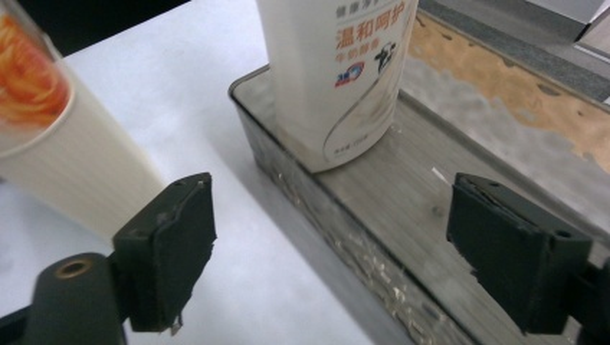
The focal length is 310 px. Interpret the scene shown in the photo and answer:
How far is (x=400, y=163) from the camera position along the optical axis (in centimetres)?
24.8

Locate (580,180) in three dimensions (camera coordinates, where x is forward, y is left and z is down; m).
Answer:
(0.202, -0.180, 0.006)

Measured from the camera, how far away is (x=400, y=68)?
0.20 meters

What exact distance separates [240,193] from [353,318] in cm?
12.0

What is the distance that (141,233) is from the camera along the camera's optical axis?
6.4cm

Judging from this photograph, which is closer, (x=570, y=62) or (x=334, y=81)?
(x=334, y=81)

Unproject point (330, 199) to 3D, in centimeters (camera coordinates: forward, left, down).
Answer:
(15.0, -1.2, 1.3)

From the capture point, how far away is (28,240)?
23.4 centimetres

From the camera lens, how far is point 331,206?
15.6 cm

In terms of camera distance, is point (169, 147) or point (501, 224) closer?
point (501, 224)

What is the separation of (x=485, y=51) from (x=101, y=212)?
0.875 ft

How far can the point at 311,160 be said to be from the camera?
22.9 centimetres

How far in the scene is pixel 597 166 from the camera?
0.19 m

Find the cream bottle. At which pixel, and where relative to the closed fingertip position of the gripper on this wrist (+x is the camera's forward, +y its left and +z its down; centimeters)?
(325, 99), offset (6.8, -0.3, -4.8)

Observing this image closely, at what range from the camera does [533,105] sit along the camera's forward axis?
7.89 inches

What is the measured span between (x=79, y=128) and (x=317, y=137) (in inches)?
5.11

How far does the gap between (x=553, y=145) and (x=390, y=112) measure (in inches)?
4.22

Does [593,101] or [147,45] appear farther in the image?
[147,45]
